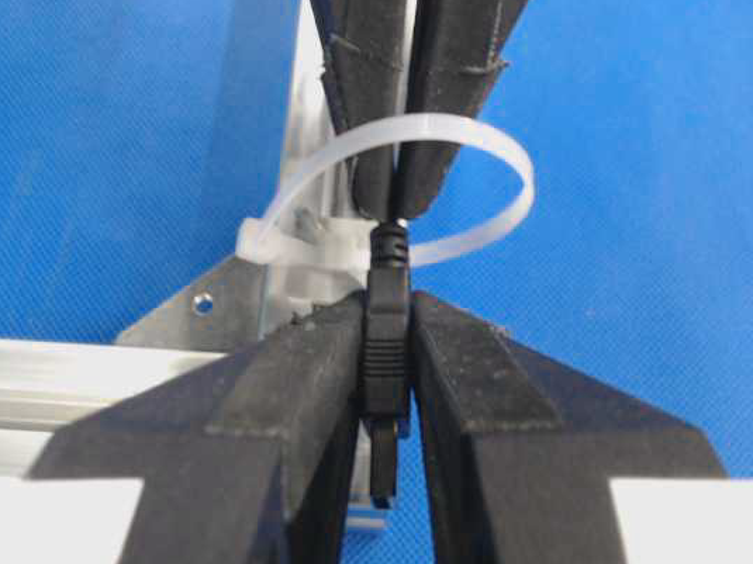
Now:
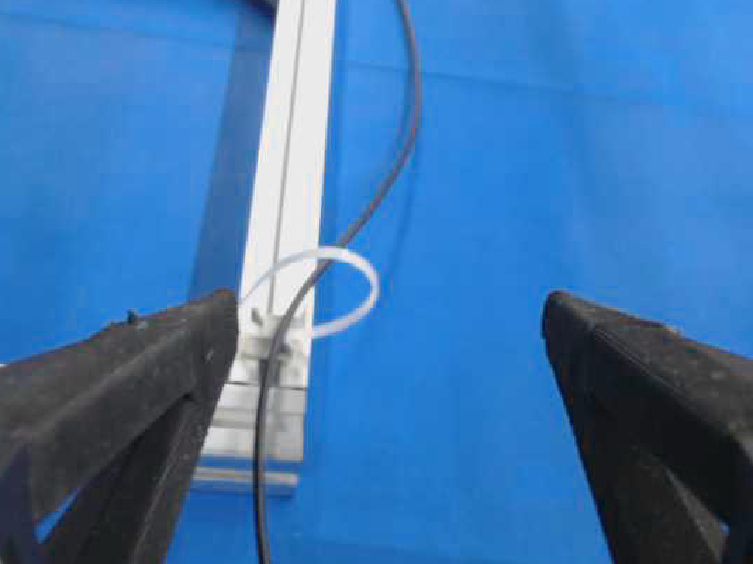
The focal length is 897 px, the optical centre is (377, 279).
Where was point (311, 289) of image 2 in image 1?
hidden
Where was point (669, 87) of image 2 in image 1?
out of view
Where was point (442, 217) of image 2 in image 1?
[624, 14]
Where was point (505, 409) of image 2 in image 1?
[745, 363]
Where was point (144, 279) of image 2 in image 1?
[131, 143]
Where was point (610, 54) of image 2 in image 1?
out of view
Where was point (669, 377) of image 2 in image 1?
on the gripper
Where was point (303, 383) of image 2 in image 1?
hidden
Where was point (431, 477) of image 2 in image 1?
hidden
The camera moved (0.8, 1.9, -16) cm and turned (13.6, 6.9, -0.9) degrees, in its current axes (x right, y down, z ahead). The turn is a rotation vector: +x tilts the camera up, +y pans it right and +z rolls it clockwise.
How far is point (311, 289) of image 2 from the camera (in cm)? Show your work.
Same point in image 1: hidden, so can't triangulate
Depth by eye ~ 36.6 cm
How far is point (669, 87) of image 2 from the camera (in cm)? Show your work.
Same point in image 1: out of view, so can't triangulate
Depth by eye ~ 53.8 cm
